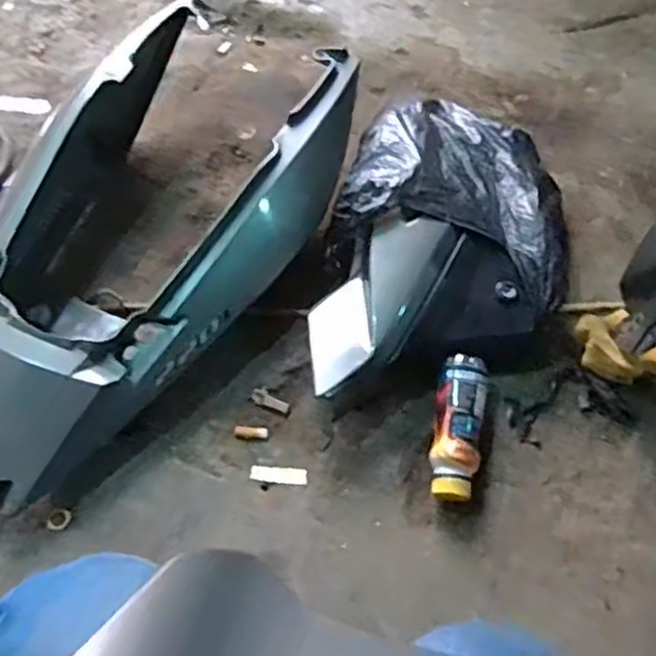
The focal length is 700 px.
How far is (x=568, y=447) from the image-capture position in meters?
0.75

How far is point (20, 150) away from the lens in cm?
94.7

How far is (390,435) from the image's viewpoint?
0.76 metres

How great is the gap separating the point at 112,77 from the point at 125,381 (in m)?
0.38

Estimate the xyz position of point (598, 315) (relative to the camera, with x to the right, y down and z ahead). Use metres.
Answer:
(0.322, -0.015, 0.794)

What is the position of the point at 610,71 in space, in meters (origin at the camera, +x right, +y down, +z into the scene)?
(0.443, -0.402, 1.008)

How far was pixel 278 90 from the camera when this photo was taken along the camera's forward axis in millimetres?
1024

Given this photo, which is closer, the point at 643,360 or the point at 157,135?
the point at 643,360

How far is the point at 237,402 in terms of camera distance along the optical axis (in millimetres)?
777

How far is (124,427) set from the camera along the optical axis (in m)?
0.74

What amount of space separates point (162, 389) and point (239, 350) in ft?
0.29

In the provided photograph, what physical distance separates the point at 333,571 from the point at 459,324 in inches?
10.92

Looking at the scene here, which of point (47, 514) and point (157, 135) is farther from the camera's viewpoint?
point (157, 135)

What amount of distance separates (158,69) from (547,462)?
0.70 metres

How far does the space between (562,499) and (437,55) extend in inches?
26.82

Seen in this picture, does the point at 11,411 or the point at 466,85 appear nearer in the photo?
the point at 11,411

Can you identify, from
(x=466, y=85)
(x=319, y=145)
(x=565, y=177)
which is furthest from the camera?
(x=466, y=85)

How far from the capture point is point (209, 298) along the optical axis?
761 millimetres

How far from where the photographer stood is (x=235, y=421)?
2.531 feet

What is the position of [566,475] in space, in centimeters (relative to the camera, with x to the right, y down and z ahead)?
(25.6, 15.6, 73.6)

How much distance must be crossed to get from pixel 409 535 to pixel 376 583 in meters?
0.06

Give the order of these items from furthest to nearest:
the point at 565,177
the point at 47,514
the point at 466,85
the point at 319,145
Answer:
the point at 466,85 → the point at 565,177 → the point at 319,145 → the point at 47,514

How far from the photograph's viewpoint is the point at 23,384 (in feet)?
2.37
